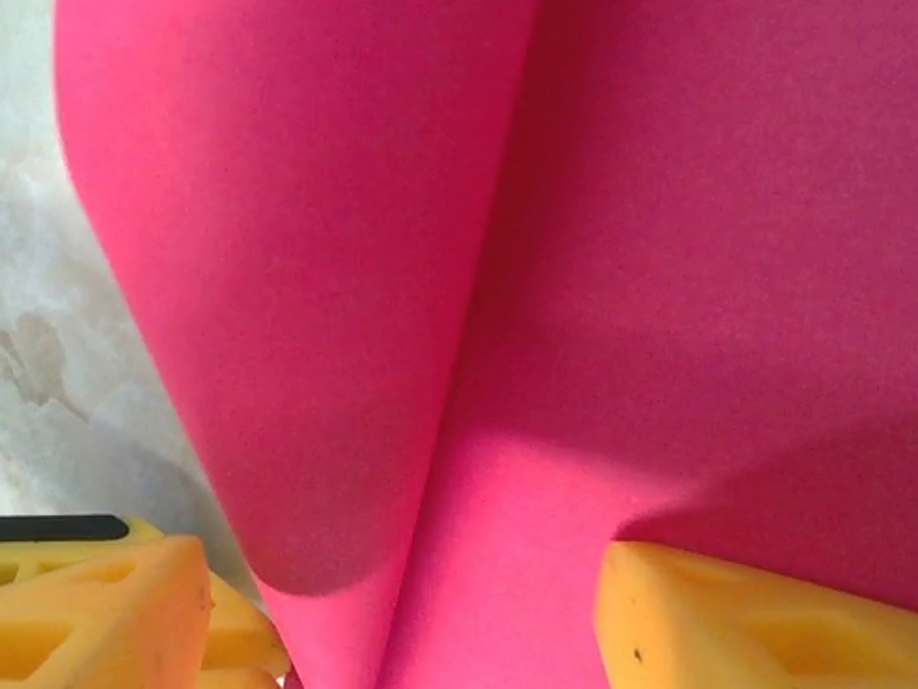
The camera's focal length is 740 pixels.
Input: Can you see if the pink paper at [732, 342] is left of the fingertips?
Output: No
